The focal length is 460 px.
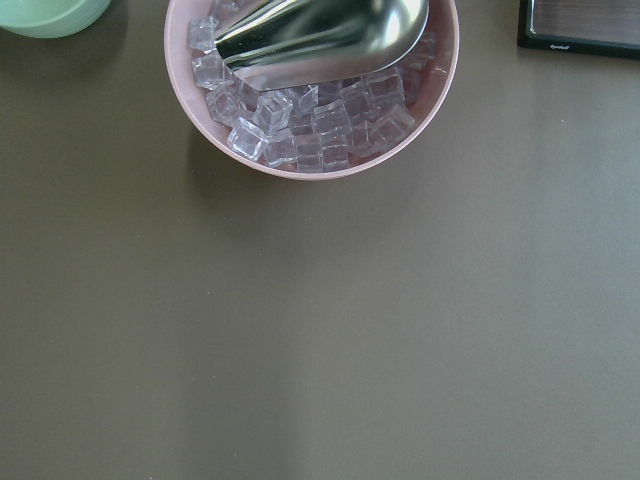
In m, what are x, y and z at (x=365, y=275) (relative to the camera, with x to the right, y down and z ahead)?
(0.037, 0.031, 0.389)

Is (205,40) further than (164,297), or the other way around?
(164,297)

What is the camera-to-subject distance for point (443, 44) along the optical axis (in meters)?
0.325

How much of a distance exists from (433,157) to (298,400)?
23.4 centimetres

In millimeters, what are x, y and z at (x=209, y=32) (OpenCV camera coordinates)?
(-81, -150, 336)

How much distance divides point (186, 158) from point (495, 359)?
0.311 m

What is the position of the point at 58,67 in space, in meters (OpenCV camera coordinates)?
(-0.234, -0.153, 0.411)

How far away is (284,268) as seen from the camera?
390 mm

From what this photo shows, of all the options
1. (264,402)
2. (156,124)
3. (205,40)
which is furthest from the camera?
(156,124)

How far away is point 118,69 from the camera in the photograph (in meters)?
0.411

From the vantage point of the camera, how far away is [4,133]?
405 mm

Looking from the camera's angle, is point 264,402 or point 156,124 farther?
point 156,124

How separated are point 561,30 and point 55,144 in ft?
1.484

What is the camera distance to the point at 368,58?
1.034 ft

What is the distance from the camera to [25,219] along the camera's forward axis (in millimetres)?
397

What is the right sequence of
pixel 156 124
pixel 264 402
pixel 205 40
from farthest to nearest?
pixel 156 124
pixel 264 402
pixel 205 40

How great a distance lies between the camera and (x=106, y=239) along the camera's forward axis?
395mm

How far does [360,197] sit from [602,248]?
0.208 meters

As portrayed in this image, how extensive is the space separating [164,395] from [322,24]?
1.018 feet

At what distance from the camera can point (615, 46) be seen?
1.301 ft

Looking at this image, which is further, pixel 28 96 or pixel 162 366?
pixel 28 96

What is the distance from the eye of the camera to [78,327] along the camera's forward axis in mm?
387

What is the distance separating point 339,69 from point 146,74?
19.1 centimetres
